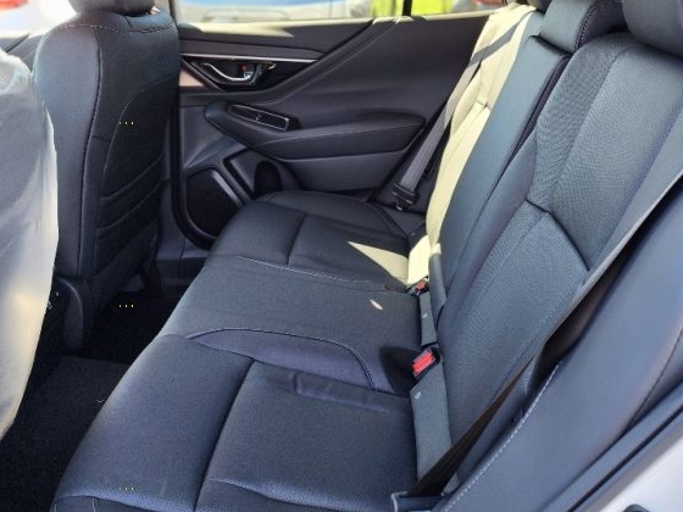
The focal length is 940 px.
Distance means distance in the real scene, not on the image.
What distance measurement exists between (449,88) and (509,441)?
193 centimetres

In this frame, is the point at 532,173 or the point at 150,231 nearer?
the point at 532,173

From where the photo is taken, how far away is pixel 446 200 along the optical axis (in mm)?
2066

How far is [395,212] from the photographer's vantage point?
2646 millimetres

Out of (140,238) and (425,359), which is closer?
(425,359)

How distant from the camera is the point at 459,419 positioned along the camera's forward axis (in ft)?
4.31

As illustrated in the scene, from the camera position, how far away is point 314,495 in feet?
4.13

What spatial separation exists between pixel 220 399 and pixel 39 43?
980 millimetres

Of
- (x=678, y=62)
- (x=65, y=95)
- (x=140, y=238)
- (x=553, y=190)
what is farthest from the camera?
(x=140, y=238)

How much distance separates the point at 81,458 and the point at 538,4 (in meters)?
1.35

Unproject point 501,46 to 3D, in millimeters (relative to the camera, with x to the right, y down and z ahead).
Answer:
(390, -509, 2264)

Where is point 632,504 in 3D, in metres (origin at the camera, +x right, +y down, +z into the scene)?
(0.27, 0.23, 0.86)

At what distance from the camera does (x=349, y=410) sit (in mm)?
1481

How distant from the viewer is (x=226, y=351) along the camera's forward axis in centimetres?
161

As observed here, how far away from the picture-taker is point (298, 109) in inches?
109

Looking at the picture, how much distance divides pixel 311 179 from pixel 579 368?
192cm

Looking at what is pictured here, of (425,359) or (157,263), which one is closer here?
(425,359)

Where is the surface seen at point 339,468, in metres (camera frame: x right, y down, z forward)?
(0.00, 0.30, 1.32)

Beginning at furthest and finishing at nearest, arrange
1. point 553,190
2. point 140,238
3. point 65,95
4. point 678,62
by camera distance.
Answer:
point 140,238, point 65,95, point 553,190, point 678,62

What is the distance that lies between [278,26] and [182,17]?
28 centimetres

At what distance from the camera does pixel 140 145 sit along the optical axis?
87.6 inches

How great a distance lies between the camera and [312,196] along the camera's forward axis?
2.60 m

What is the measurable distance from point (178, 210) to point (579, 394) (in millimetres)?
1968
